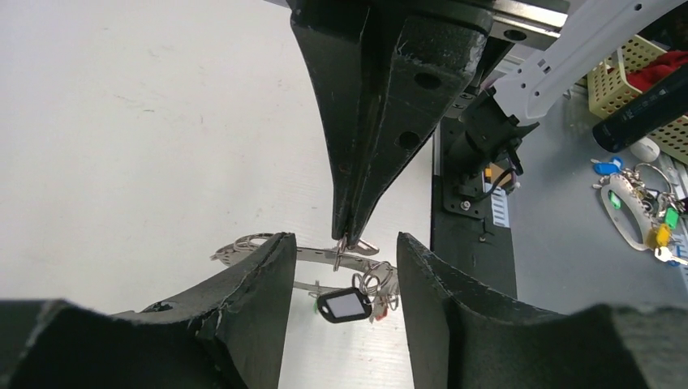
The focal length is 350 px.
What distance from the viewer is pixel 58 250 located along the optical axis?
1.227 feet

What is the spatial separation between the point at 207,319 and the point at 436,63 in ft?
0.266

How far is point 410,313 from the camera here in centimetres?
11.6

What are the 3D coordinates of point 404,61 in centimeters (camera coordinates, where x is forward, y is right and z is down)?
(9.6, 1.5, -3.7)

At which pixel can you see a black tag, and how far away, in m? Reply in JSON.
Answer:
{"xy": [344, 305], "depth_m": 0.230}

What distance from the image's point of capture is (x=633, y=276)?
562mm

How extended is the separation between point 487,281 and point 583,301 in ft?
0.536

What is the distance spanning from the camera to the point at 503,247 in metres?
0.520

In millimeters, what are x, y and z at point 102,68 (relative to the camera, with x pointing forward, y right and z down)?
(481, -339, -178)

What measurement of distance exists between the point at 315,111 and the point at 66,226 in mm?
345

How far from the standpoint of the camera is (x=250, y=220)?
441 millimetres

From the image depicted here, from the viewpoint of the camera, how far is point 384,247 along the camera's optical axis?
1.544ft

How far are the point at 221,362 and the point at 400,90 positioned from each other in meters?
0.087

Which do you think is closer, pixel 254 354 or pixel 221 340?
pixel 221 340

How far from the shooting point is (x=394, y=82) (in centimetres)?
10.6

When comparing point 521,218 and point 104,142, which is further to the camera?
point 521,218

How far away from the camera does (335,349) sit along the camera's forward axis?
1.315 feet

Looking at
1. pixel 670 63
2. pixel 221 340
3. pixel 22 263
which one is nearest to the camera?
pixel 221 340

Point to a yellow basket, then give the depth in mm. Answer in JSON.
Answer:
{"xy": [641, 70], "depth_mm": 747}
